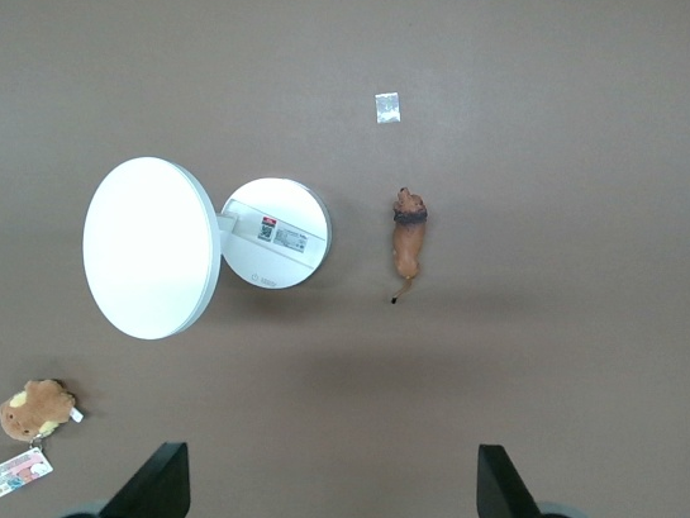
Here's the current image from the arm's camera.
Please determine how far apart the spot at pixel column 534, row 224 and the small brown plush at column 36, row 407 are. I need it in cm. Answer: Roughly 61.1 centimeters in a straight line.
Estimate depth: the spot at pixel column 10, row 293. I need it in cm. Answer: I'd say 59.6 centimeters.
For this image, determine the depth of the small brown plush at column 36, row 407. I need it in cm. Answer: The small brown plush at column 36, row 407 sits about 58.5 centimeters away.
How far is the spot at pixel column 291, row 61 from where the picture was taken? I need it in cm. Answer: 52.7 centimeters.
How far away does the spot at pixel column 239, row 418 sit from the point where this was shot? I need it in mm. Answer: About 591 millimeters from the camera.
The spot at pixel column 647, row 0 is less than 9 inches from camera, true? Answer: no
